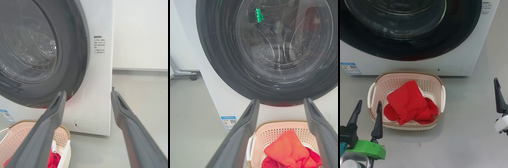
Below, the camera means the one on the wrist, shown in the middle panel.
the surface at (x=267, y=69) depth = 400mm
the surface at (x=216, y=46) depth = 362mm
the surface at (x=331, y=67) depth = 328mm
